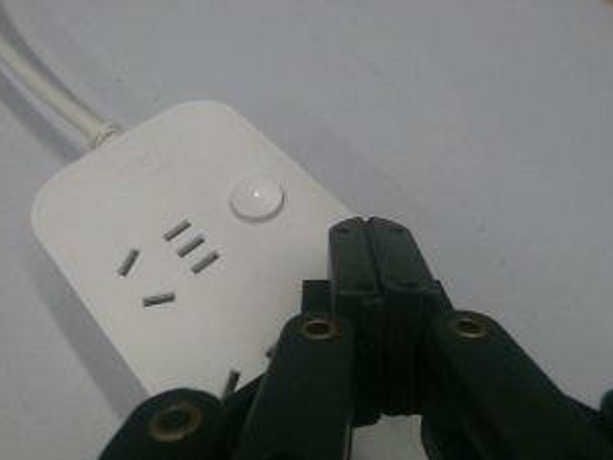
Question: Along the camera's viewing axis, how much farther is the point at (9, 187) than the round white button at (256, 199), in centimeters? No need to be exact. Use a full sentence.
Answer: The offset in depth of the point at (9, 187) relative to the round white button at (256, 199) is 4 centimetres.

Question: Depth estimate for the white power strip at (137, 238), please. (in centimeters) No need to be exact. Use a full sentence.
Answer: Relative to the camera, the white power strip at (137, 238) sits at a depth of 12 centimetres.

Question: Find the difference in distance from the camera, the point at (254, 50) versus the point at (60, 418). (in centimeters) No need to be exact. Use a full sentence.
Answer: The range offset of the point at (254, 50) beyond the point at (60, 418) is 8 centimetres.

Question: How far is the point at (313, 215) from where the picture was taken, in centimeters? No need to be exact. Use a full sentence.
Answer: The range from the camera to the point at (313, 215) is 12 centimetres.

Question: distance from the white power strip at (137, 238) to the round white button at (256, 199), in centimeters? No need to be exact. Use a full sentence.
Answer: As the crow flies, the white power strip at (137, 238) to the round white button at (256, 199) is 3 centimetres.

